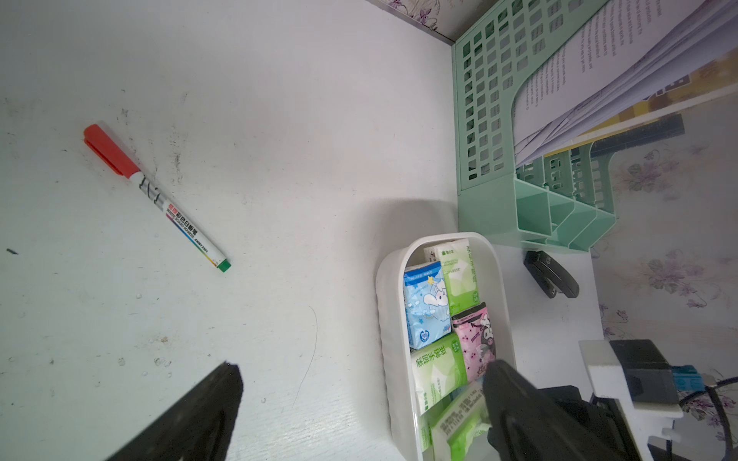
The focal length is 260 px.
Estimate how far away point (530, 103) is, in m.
0.328
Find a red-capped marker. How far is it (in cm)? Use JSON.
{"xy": [156, 195], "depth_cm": 21.3}
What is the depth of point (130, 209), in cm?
21.0
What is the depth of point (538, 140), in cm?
31.1
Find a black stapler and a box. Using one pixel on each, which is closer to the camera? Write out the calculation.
Black stapler: pixel (551, 275), depth ≈ 45.4 cm
Box: pixel (385, 339), depth ≈ 28.8 cm
Compare the depths: 28.8 < 45.4
Closer: box
